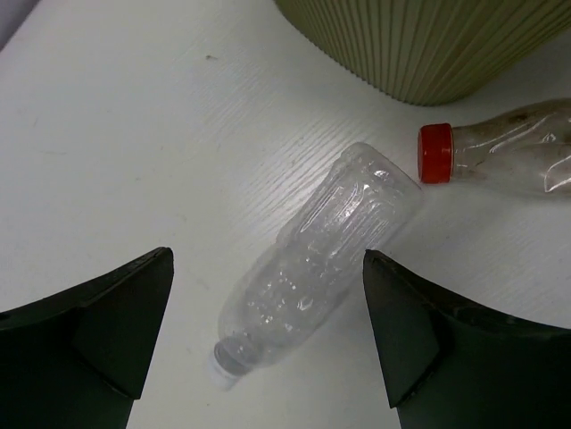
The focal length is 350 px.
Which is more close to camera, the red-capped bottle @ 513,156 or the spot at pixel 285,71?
red-capped bottle @ 513,156
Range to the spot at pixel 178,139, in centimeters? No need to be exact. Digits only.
31
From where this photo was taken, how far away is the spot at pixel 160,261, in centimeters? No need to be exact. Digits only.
14
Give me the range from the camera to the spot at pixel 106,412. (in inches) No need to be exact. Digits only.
4
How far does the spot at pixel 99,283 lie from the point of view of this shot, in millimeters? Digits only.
103
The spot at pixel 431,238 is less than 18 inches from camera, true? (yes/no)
yes
